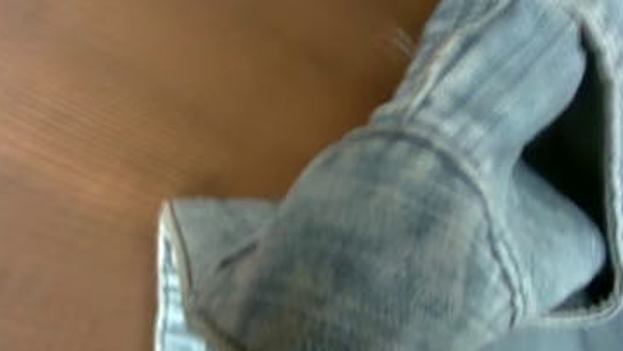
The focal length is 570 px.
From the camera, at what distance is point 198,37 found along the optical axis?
24.9 cm

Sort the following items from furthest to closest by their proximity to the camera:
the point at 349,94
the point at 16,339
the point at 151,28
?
1. the point at 349,94
2. the point at 151,28
3. the point at 16,339

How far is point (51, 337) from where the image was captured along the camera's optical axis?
0.219 m

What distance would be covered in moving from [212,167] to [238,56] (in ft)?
0.170

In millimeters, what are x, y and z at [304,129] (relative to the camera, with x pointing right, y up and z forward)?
(-3, 22, 272)

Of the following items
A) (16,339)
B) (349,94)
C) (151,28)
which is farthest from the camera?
(349,94)

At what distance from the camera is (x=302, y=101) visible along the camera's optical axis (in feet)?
0.892

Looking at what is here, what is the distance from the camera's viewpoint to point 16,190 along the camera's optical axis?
215mm

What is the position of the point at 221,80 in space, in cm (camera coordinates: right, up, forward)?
(-4.0, 4.2, 25.3)

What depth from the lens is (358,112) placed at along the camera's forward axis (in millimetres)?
286

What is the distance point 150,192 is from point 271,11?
101 mm

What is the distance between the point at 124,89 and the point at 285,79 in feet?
0.241

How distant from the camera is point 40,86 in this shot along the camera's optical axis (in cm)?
22.0

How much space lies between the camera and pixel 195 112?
248mm

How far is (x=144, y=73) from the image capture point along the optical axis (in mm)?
238

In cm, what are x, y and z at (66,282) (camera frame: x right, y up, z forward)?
(-9.4, -4.1, 22.2)

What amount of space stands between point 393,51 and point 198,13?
0.343 feet

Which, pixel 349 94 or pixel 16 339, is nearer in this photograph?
pixel 16 339

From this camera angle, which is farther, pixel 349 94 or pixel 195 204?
pixel 349 94

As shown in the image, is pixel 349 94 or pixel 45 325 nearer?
pixel 45 325

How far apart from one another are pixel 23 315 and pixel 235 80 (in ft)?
0.415

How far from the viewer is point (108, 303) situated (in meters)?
0.229

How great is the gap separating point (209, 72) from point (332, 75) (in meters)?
0.063
